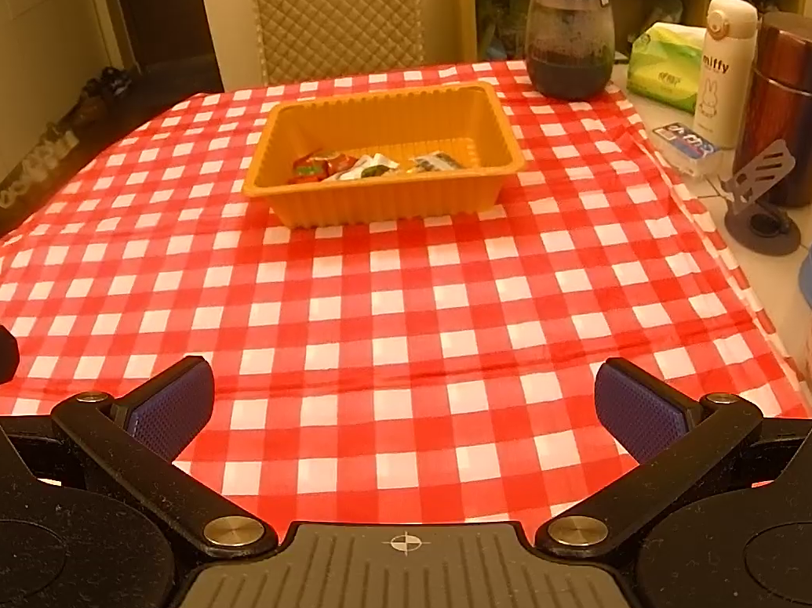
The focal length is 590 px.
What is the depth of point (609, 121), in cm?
73.7
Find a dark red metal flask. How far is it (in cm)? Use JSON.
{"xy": [799, 104], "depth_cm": 49.9}
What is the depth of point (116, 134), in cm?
268.6
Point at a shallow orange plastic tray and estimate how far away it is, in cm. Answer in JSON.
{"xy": [382, 204], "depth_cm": 58.5}
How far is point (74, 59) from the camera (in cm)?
278.0
